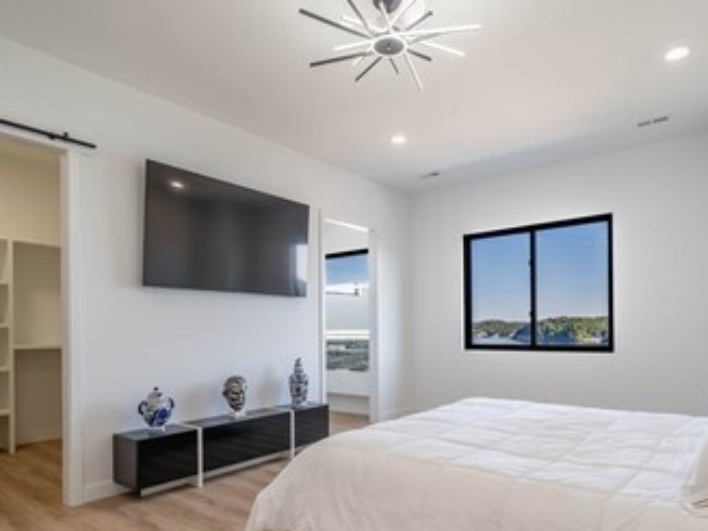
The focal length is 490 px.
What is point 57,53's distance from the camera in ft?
11.2

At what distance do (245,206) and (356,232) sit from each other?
7.33 feet

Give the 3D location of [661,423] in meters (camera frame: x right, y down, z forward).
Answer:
(1.66, 0.87, 2.42)

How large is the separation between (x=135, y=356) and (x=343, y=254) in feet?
12.4

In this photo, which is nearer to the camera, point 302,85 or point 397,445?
point 397,445

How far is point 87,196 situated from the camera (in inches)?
139

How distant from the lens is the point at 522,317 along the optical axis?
5.33 metres

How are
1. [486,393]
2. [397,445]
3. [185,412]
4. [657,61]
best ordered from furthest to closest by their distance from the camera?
[486,393] → [185,412] → [657,61] → [397,445]

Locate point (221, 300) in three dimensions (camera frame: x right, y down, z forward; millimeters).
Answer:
(-1108, 349, 4241)

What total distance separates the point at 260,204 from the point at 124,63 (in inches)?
56.0

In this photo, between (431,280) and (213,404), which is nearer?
(213,404)

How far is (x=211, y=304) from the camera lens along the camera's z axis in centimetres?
415

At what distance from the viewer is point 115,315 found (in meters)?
3.55

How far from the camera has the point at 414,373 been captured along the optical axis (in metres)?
6.09

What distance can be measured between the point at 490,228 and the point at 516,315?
1.04 m

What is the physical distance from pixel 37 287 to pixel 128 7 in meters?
3.38

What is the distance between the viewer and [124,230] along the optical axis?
3676 mm

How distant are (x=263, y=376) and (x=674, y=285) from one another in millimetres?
3896

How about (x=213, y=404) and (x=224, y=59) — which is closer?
(x=224, y=59)

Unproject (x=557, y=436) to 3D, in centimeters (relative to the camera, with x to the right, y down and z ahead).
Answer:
(101, 86, 223)

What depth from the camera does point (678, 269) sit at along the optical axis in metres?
4.32

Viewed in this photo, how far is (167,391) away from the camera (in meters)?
3.74

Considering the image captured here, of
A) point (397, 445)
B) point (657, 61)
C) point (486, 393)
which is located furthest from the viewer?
point (486, 393)
